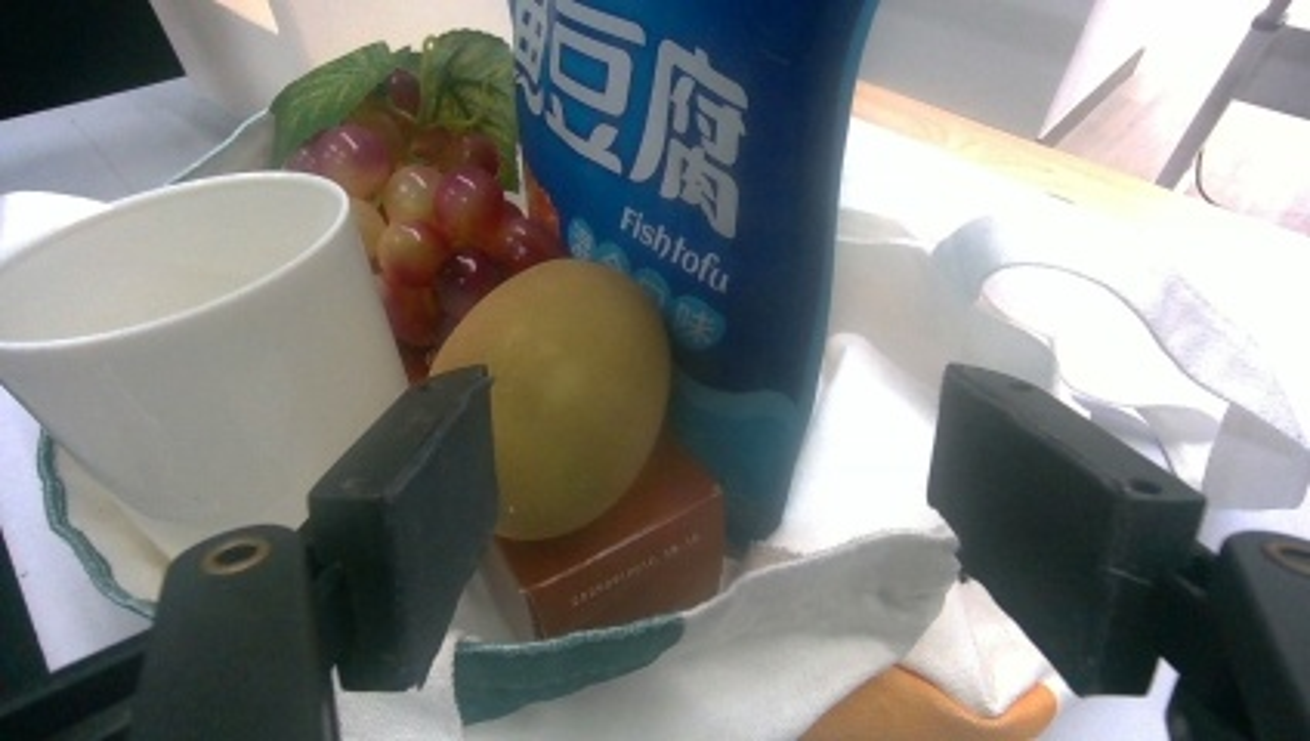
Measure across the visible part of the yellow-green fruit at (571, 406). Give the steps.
Real size ≈ 5.3 cm
Edges: (519, 275), (610, 505)
Size in the image = √((610 - 519)² + (505 - 275)²) = 247 px
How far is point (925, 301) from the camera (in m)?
0.227
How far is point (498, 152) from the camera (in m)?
0.254
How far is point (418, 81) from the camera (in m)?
0.232
